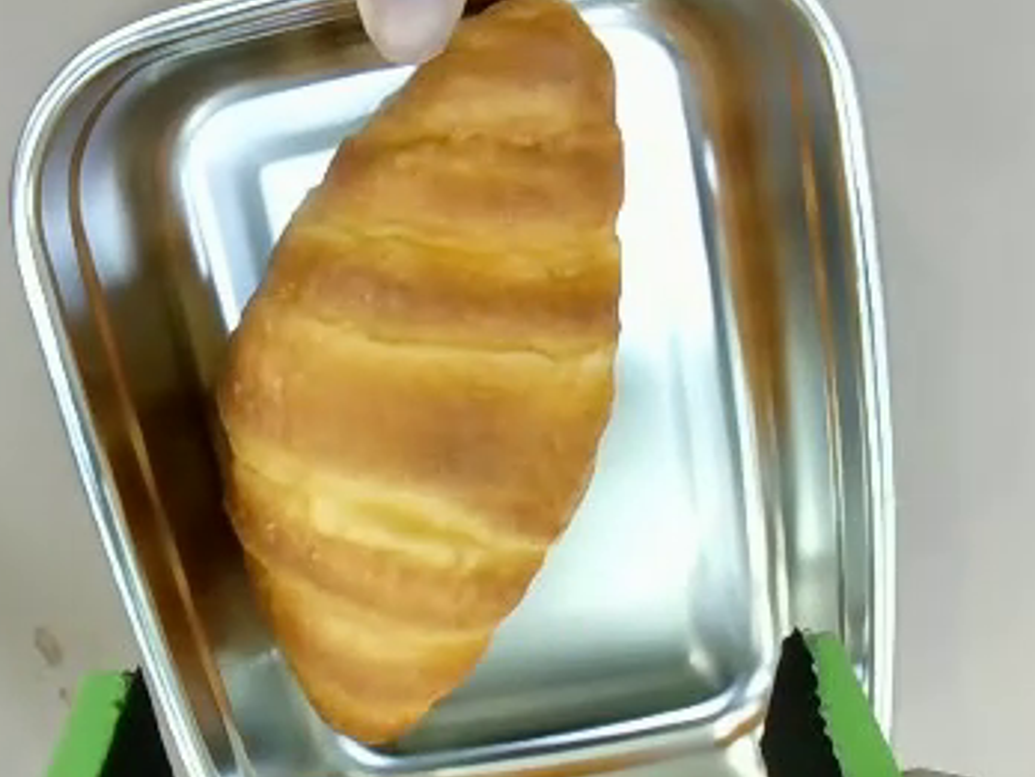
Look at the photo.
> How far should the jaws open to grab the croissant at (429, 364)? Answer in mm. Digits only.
64
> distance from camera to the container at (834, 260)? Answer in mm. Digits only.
162
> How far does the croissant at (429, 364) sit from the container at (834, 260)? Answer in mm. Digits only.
68
